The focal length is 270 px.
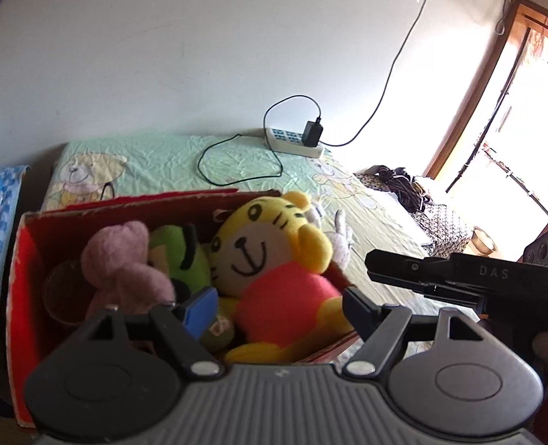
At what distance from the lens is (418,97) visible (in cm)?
92.7

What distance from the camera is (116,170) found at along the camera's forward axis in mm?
457

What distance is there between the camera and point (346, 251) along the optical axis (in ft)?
1.226

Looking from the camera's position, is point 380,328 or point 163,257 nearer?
point 380,328

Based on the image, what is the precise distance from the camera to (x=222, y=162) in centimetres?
59.0

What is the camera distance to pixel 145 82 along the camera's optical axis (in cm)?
49.9

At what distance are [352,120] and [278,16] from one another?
1.550 ft

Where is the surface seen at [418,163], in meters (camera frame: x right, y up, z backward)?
(0.795, 0.332, -1.283)

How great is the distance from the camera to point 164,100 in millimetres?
554

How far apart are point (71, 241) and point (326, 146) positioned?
0.859 m

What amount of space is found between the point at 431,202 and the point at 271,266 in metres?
1.203

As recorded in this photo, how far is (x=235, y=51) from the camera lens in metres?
0.543

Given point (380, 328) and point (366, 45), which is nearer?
point (380, 328)

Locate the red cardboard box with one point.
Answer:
(23, 275)

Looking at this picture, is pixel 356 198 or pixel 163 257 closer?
pixel 163 257

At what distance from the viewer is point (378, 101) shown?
859mm

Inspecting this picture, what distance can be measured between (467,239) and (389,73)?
2.959 feet

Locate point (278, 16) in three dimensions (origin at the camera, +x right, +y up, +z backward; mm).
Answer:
(5, 512, -512)
